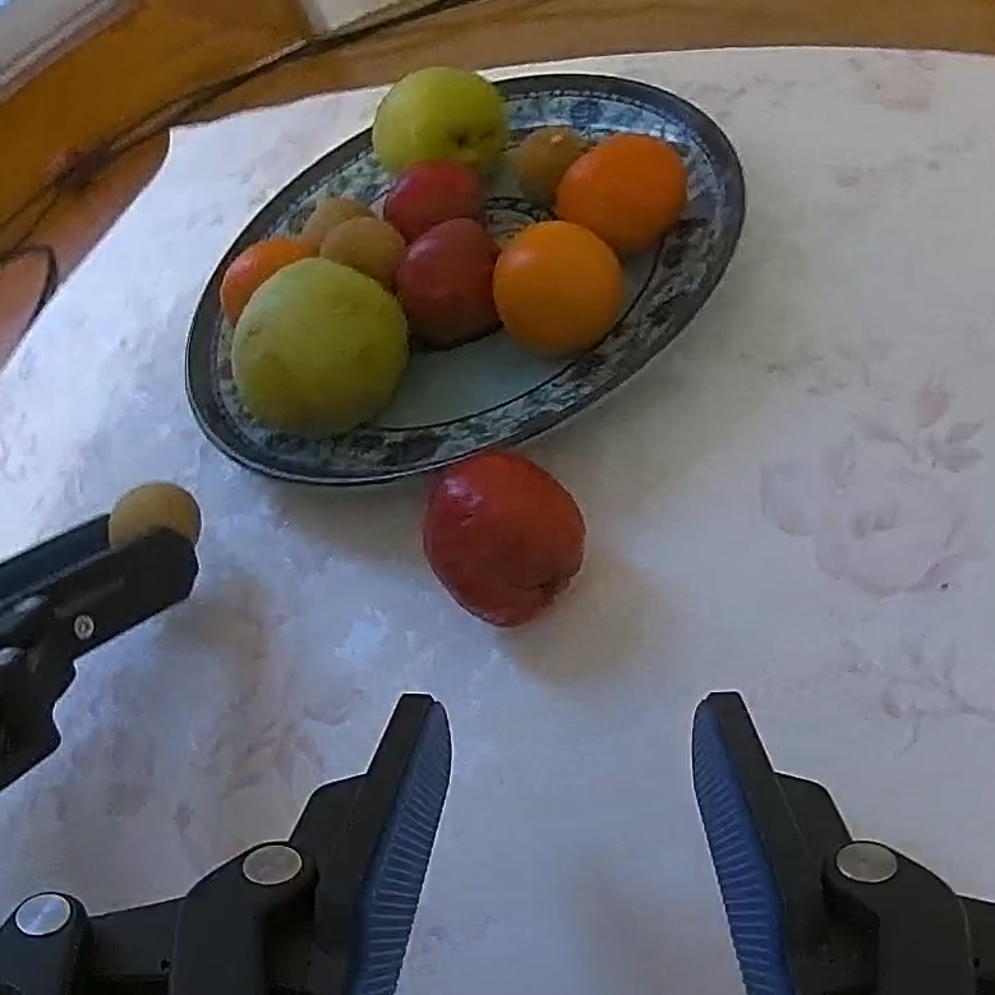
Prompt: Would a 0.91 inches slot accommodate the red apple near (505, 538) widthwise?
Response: No.

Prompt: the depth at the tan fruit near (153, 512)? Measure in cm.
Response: That's 17.6 centimetres.

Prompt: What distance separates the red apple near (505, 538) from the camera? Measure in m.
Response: Looks like 0.150 metres.

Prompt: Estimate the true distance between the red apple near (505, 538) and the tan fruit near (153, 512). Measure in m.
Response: 0.095 metres

